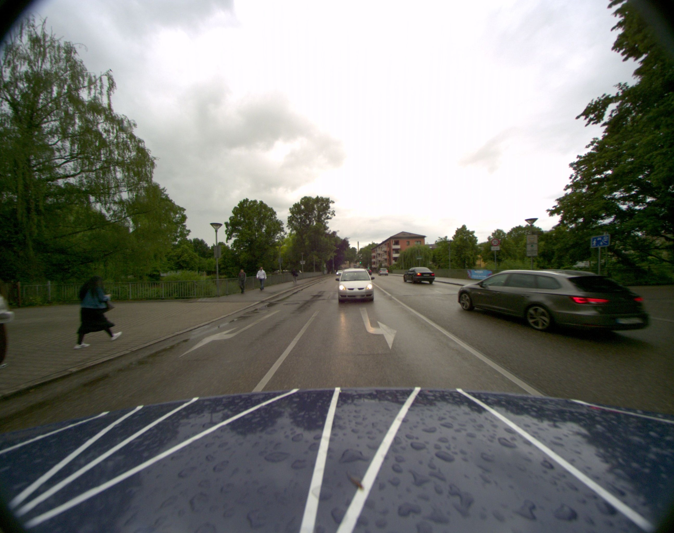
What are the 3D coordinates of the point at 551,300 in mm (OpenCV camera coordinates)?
(4745, 709, 5269)

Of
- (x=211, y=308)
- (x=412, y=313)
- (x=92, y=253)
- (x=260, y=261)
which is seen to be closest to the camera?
(x=412, y=313)

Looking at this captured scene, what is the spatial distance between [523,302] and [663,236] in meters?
22.0

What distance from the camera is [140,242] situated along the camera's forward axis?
19.7 metres

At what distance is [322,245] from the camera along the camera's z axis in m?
62.4

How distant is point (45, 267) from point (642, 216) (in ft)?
130

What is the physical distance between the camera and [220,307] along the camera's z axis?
35.3ft

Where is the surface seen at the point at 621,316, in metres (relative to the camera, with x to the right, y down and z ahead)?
(4.96, 0.83, 4.14)

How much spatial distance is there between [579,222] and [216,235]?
30.5 meters

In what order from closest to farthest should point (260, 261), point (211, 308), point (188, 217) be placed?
1. point (211, 308)
2. point (260, 261)
3. point (188, 217)

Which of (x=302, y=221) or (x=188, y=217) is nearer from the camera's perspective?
(x=302, y=221)

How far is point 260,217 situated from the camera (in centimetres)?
5950

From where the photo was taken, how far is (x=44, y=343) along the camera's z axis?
228 inches

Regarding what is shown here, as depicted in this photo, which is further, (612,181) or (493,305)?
(612,181)

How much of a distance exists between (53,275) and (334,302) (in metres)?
21.6

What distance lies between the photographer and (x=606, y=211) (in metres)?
16.4

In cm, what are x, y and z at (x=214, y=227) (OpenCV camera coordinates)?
(-732, -245, 1401)

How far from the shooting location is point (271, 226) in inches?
2303

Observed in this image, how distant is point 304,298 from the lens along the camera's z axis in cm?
1393

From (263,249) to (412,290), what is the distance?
4913cm

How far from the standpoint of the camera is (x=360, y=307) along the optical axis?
401 inches

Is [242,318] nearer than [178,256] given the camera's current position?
Yes

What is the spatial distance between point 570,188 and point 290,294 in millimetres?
24356
